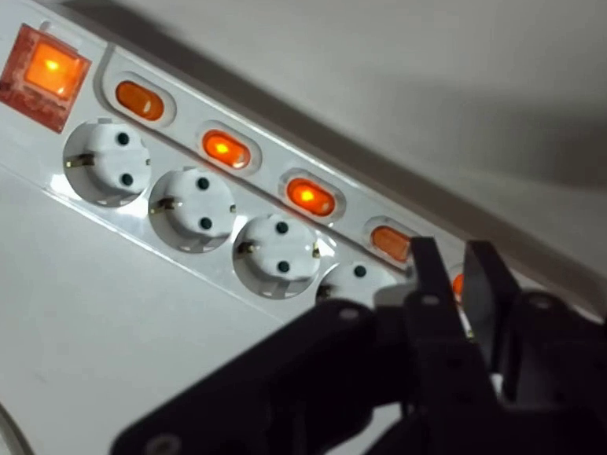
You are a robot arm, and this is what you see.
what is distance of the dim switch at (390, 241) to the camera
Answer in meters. The camera is 0.253 meters from the dim switch at (390, 241).
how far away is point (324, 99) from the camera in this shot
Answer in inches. It's roughly 10.9 inches from the lens.
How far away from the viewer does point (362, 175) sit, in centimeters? I'd estimate 27.9 centimeters.
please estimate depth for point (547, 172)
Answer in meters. Around 0.269 meters.
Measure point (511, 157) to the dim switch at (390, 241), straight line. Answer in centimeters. Just about 7.5 centimeters.
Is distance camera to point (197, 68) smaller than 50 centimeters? Yes
